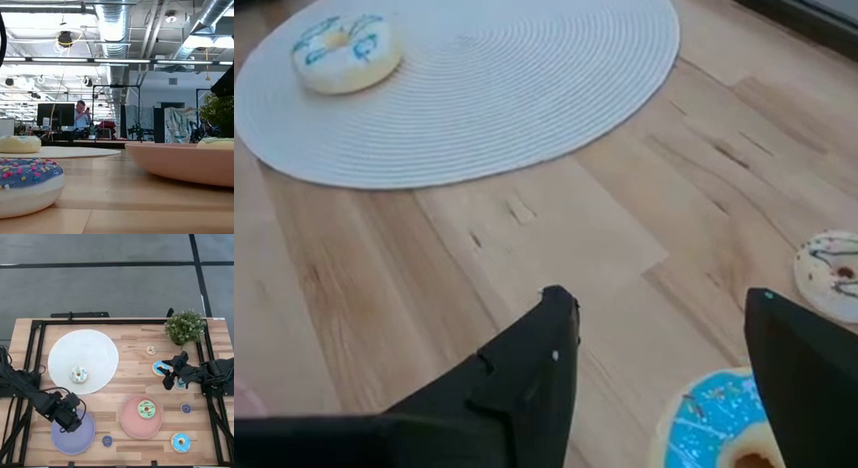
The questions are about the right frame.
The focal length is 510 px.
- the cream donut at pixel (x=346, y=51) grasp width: 75 mm
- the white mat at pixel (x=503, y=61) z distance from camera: 411 mm
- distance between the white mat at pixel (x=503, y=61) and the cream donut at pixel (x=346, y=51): 116 mm
